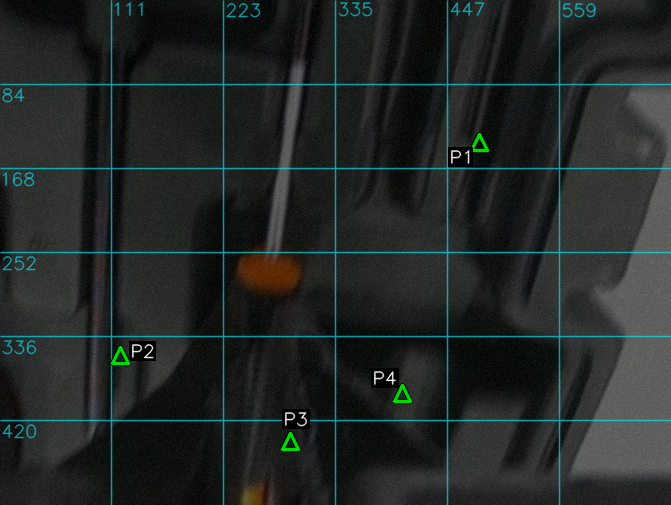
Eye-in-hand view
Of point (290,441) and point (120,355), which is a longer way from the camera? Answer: Point (120,355).
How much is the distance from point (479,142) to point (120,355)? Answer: 7.4 centimetres.
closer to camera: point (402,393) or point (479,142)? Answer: Point (479,142).
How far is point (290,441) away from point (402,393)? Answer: 8.0 centimetres.
